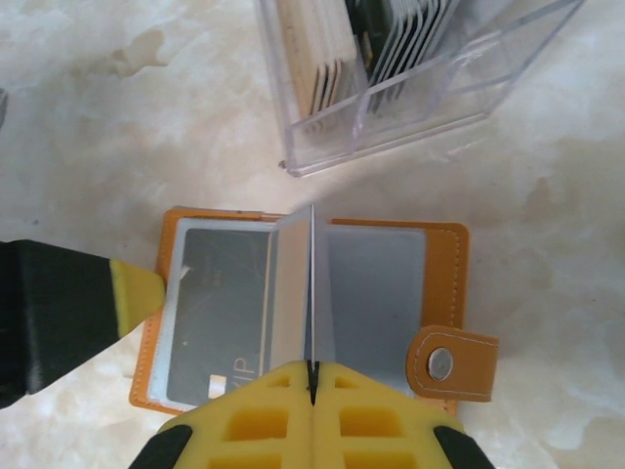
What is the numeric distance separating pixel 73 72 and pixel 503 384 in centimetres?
30.8

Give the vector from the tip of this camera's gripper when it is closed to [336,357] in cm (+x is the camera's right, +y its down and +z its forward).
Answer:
(1.0, 1.6, 7.2)

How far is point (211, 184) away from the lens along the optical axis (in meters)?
0.209

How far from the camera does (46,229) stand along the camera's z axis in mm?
246

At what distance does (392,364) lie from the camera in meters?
0.161

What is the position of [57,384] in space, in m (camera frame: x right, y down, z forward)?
(-0.154, 0.088, 0.230)

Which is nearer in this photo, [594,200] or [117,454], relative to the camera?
[594,200]

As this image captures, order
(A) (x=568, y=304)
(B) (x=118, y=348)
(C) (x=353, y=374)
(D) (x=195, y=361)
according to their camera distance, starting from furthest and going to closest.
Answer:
1. (B) (x=118, y=348)
2. (D) (x=195, y=361)
3. (A) (x=568, y=304)
4. (C) (x=353, y=374)

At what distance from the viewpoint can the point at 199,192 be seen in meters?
0.211

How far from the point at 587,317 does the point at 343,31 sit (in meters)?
0.140

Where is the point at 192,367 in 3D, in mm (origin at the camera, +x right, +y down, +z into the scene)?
(-59, 64, 190)

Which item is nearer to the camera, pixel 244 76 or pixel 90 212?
pixel 244 76

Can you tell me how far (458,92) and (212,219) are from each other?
0.438 feet

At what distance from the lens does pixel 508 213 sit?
16.0 centimetres

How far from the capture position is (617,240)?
0.146m

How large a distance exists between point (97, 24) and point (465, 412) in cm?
31.0

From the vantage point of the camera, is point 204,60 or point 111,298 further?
point 204,60

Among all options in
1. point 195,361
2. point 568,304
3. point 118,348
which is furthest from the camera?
point 118,348

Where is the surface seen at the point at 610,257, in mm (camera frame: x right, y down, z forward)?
(115, 7, 146)

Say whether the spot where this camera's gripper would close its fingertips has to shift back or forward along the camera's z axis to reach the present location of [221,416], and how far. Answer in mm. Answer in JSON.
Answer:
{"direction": "back", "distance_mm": 26}

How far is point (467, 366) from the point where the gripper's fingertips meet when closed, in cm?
6.2

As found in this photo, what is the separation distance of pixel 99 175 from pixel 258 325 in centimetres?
14.5

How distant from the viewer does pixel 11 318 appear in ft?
0.471

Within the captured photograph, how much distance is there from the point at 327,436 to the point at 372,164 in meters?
0.139

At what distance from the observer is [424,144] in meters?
0.174

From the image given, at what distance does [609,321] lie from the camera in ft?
0.474

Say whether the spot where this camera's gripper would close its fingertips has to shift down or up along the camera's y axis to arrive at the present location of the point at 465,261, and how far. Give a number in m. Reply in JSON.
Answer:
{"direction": "up", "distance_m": 0.026}
